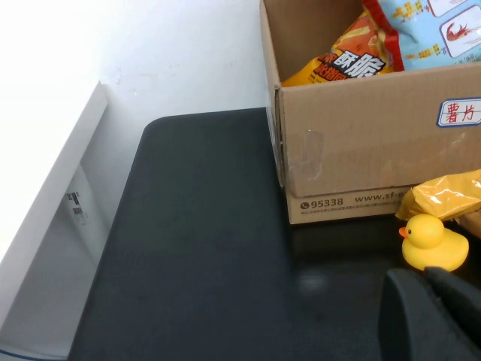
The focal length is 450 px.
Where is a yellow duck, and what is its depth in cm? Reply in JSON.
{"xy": [432, 241], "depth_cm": 37.6}
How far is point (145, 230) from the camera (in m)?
0.463
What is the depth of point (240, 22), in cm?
58.2
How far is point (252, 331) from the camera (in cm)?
35.3
